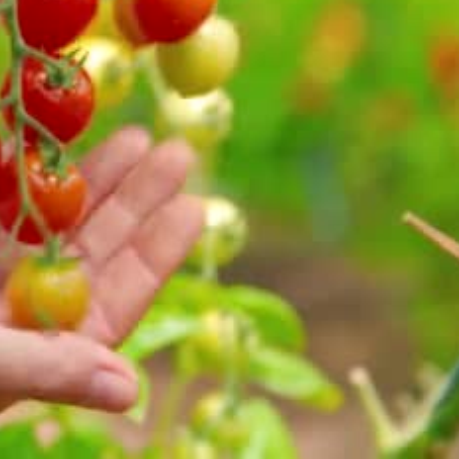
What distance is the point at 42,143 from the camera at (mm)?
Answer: 660
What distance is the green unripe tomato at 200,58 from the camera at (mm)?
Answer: 695
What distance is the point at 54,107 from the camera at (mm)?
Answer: 651
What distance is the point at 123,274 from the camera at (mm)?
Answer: 692
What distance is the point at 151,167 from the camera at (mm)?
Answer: 709
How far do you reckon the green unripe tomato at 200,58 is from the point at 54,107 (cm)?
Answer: 6.8
